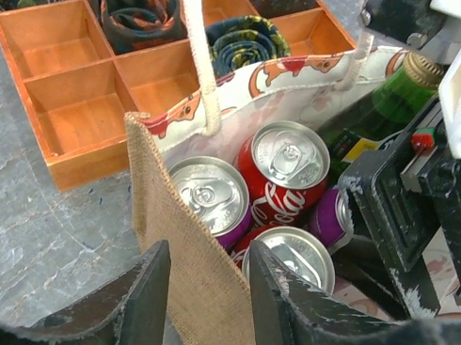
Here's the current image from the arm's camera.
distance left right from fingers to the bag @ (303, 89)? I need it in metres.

0.067 m to the right.

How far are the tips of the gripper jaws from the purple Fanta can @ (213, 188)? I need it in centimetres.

7.7 cm.

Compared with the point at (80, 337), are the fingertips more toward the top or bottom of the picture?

Top.

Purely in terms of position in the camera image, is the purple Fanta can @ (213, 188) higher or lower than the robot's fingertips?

Higher.

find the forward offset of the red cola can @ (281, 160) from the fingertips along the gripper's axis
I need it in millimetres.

93 mm.

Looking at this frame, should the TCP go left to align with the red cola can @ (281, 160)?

No.

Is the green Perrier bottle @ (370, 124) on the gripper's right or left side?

Right.

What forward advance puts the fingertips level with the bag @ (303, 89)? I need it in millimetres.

145 mm.

